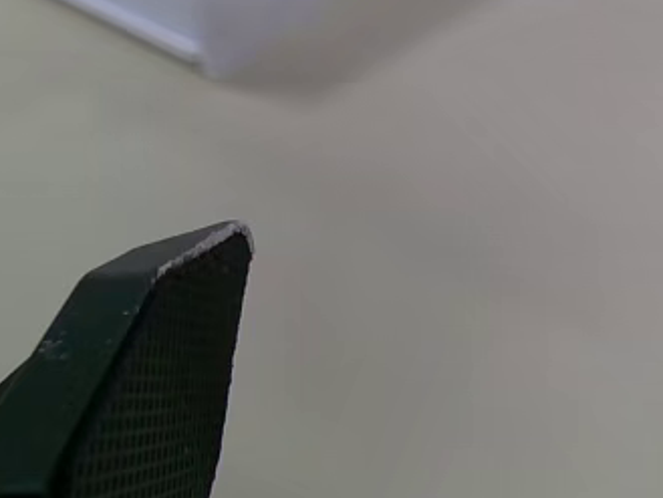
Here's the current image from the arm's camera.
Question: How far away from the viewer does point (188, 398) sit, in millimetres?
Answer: 82 millimetres.

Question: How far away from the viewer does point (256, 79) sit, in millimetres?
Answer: 329 millimetres.

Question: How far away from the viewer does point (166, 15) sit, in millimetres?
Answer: 322 millimetres.

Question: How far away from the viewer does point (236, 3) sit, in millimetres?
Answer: 315 millimetres.

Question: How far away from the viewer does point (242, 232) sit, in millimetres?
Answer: 104 millimetres.

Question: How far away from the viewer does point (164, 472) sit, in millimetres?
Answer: 76 millimetres.

